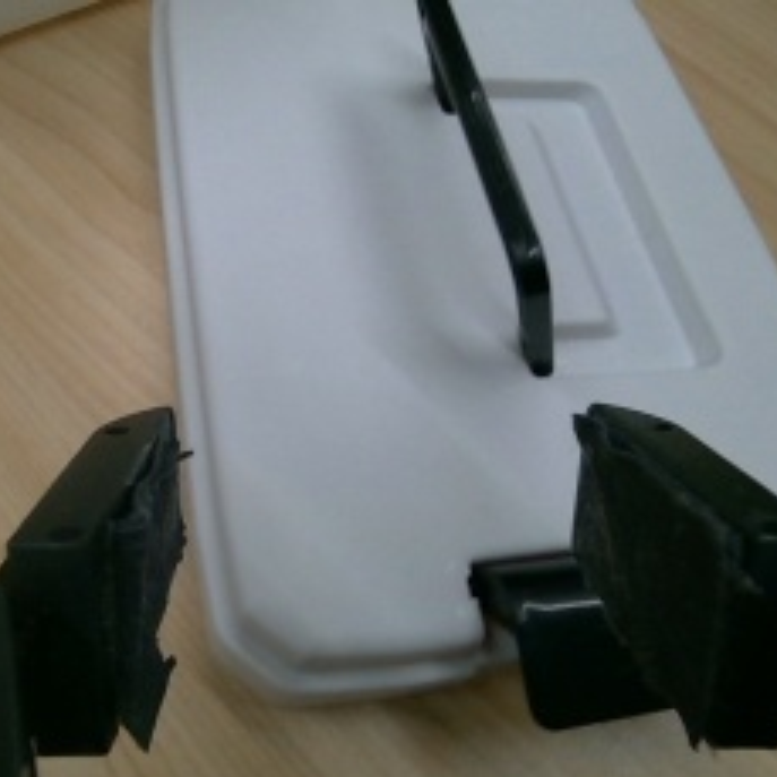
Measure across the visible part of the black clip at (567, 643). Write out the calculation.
True size ≈ 3.4 cm
Edge pixels: (526, 559), (605, 721)
Apparent size = √((605 - 526)² + (721 - 559)²) = 180 px
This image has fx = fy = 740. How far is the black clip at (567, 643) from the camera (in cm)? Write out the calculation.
Distance from the camera = focal length × true size / apparent size = 740 × 3.4 / 180 = 14.0 cm
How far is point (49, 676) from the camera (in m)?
0.07
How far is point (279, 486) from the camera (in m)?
0.16
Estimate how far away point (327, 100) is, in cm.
22.2
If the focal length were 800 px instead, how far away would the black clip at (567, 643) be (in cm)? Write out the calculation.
Distance from the camera = focal length × true size / apparent size = 800 × 3.4 / 180 = 15.1 cm
